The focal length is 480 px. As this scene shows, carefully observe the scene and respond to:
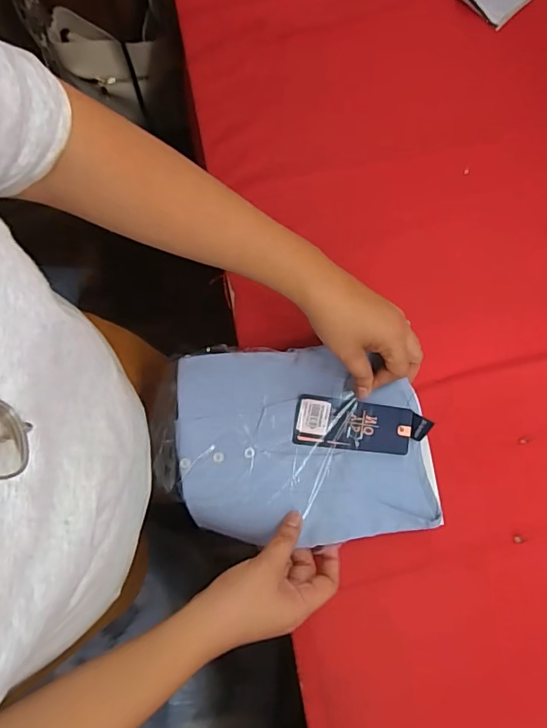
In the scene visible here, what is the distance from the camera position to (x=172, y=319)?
954 mm

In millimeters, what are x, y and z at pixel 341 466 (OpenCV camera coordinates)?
(78, 105, 494)

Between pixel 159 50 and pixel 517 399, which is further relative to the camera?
pixel 159 50

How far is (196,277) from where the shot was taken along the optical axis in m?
0.922

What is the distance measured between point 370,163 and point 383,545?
1.523 ft

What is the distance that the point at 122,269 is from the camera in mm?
917

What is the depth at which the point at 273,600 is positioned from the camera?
0.431 metres

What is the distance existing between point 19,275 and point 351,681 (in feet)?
1.581

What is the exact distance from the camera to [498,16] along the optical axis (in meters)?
0.603

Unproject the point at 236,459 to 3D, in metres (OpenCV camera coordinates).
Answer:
(-0.029, 0.094, 0.497)

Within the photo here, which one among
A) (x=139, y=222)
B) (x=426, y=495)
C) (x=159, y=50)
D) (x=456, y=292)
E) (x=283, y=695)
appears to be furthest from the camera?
(x=283, y=695)

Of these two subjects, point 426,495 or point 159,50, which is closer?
point 426,495

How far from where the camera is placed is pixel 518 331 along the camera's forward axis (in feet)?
1.760

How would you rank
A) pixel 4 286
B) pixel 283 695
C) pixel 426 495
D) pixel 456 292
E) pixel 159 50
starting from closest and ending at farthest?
pixel 4 286 < pixel 426 495 < pixel 456 292 < pixel 159 50 < pixel 283 695

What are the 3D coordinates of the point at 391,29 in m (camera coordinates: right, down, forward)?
(0.166, -0.453, 0.609)

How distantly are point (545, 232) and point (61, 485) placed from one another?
0.583 meters

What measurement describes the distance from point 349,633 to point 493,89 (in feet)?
2.261

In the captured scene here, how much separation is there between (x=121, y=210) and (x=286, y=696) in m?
1.024

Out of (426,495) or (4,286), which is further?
(426,495)

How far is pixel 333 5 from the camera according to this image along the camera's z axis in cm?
62.4

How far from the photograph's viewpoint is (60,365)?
0.309m

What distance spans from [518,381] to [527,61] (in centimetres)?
44.3

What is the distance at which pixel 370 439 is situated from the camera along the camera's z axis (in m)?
0.488
